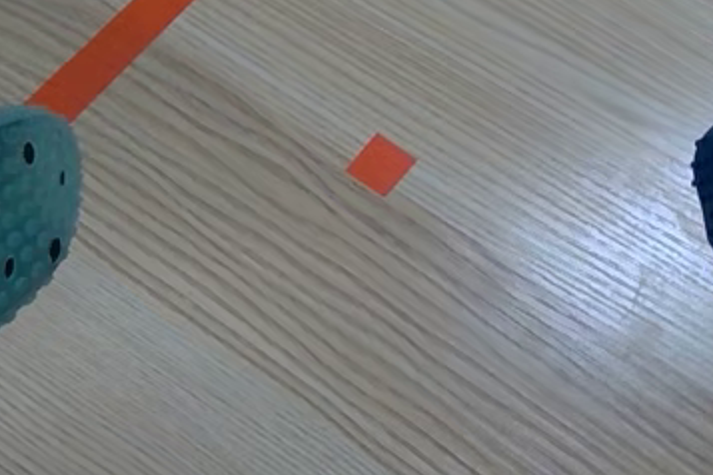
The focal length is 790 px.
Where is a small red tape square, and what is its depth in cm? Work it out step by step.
Pixel: (382, 162)
Opposite edges: (365, 186), (396, 144)
Size in pixels = √((396 - 365)² + (186 - 144)²) = 52 px
Real size ≈ 2.0 cm
Depth = focal length × real size / size in pixels = 790 × 2.0 / 52 = 30.4 cm
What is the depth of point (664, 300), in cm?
29.3
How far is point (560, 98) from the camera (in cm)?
32.6
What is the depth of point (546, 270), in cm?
29.3
